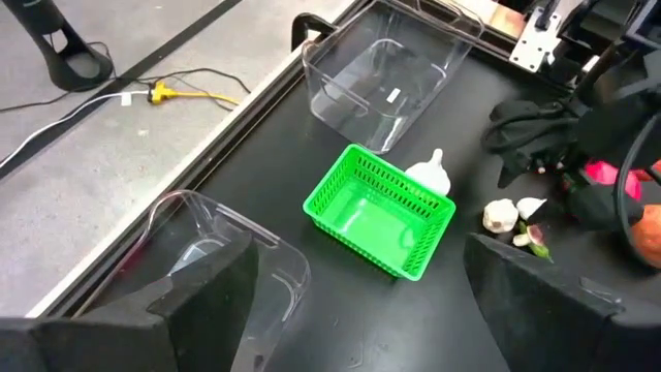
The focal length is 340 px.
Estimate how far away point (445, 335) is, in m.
0.389
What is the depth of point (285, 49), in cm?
175.2
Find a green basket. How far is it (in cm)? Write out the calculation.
Position in the image: (381, 210)
Edges: (356, 250), (402, 172)
Apparent size = √((402 − 356)² + (250 − 172)²) = 91 px
Real size ≈ 11.5 cm
Depth = focal length × real size / apparent size = 340 × 11.5 / 91 = 43.0 cm
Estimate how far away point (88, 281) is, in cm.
36.6
